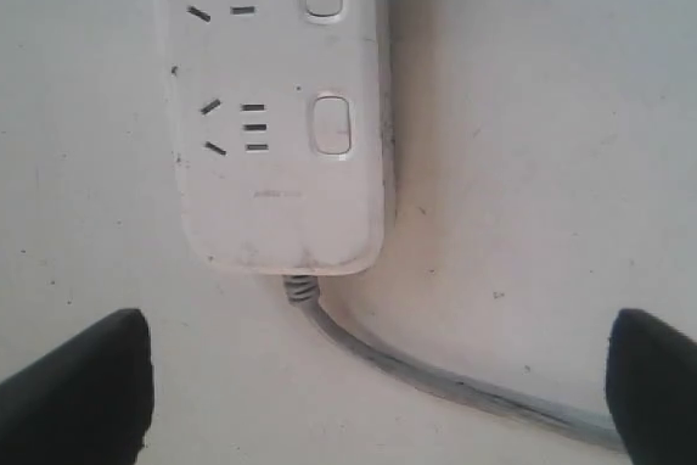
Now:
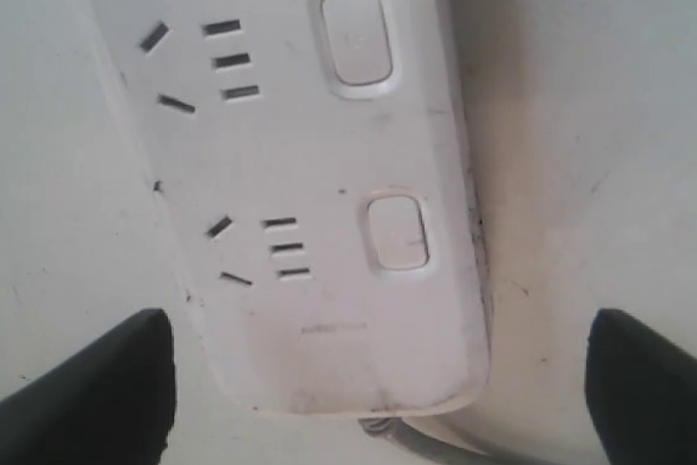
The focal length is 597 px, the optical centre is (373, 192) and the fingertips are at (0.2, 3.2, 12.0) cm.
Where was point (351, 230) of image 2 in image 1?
[301, 119]
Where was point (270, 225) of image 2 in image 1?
[246, 109]
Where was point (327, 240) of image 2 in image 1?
[283, 124]
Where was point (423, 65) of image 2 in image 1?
[362, 9]
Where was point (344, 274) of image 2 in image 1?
[292, 152]
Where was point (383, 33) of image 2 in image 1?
out of view
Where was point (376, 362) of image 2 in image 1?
[305, 224]
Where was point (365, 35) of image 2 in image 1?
out of view
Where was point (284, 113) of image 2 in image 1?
[268, 28]
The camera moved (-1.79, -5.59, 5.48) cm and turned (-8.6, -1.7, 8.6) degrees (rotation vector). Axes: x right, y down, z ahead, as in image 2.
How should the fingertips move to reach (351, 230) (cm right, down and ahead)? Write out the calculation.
Same point in image 1: (301, 119)
Lens distortion: small
Corrected for the turn = (301, 119) rotated by (8.6, 1.7, -8.6) degrees = (300, 37)
Shift in y = 37 − 230 = -193 px
Pixels from centre = 37 − 192 = -155 px
Depth = (focal length × move down − pixels from centre × move ahead) ÷ shift = (597 × (-5.59) − (-155) × 5.48) ÷ (-193) = (-3337.23 − (-849.4)) ÷ (-193) = -2487.83 ÷ (-193) = 12.9 cm
Right of the camera = (x − centre x) × depth ÷ focal length = (351 − 373) × 12.9 ÷ 597 = -0.5 cm
Down from the camera = (y − centre y) × depth ÷ focal length = (230 − 192) × 12.9 ÷ 597 = 0.8 cm
Offset = (right, down, depth) − fingertips = (-0.5, 0.8, 12.9) − (0.2, 3.2, 12.0) = (-0.7, -2.4, 0.9) cm
Between the fingers? no
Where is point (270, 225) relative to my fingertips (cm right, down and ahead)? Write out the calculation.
Same point in image 1: (246, 109)
Lens distortion: small
Corrected for the turn = (246, 109) rotated by (8.6, 1.7, -8.6) degrees = (243, 36)
Shift in y = 36 − 225 = -189 px
Pixels from centre = 36 − 192 = -156 px
Depth = (focal length × move down − pixels from centre × move ahead) ÷ shift = (597 × (-5.59) − (-156) × 5.48) ÷ (-189) = (-3337.23 − (-854.88)) ÷ (-189) = -2482.35 ÷ (-189) = 13.1 cm
Right of the camera = (x − centre x) × depth ÷ focal length = (270 − 373) × 13.1 ÷ 597 = -2.3 cm
Down from the camera = (y − centre y) × depth ÷ focal length = (225 − 192) × 13.1 ÷ 597 = 0.7 cm
Offset = (right, down, depth) − fingertips = (-2.3, 0.7, 13.1) − (0.2, 3.2, 12.0) = (-2.5, -2.5, 1.1) cm
Between the fingers? no
